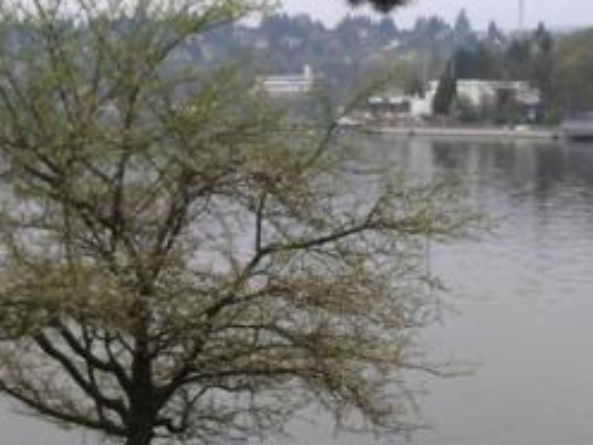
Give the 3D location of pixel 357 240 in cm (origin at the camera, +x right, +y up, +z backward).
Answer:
(62, -18, -1438)

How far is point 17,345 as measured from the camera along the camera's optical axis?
14.4 meters

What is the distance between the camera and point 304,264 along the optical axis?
47.0 ft

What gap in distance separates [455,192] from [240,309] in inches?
111

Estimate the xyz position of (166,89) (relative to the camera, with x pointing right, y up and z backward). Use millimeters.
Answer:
(-1280, 1303, -13956)

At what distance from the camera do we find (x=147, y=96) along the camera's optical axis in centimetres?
1389

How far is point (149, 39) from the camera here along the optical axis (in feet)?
46.0

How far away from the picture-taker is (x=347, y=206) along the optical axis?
600 inches

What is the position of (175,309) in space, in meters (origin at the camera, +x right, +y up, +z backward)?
(-1.14, -0.82, -13.40)

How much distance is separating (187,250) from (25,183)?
1708 millimetres

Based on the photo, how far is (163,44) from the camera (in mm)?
14123

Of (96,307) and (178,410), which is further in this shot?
(178,410)

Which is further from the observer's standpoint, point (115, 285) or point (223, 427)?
point (223, 427)

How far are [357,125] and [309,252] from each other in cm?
145

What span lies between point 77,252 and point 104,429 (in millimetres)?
2095

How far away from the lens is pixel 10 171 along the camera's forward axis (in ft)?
45.7

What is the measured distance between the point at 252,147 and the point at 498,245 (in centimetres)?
3471

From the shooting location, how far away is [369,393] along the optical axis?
13974 millimetres

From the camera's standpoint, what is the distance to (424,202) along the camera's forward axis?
1426cm

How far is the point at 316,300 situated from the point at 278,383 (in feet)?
3.96
